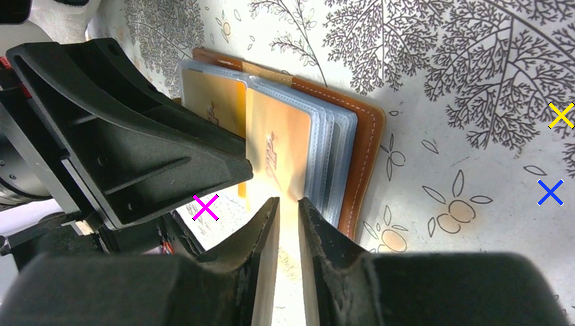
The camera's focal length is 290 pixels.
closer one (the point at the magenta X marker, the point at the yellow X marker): point at the yellow X marker
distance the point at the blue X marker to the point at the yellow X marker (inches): 1
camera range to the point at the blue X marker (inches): 4
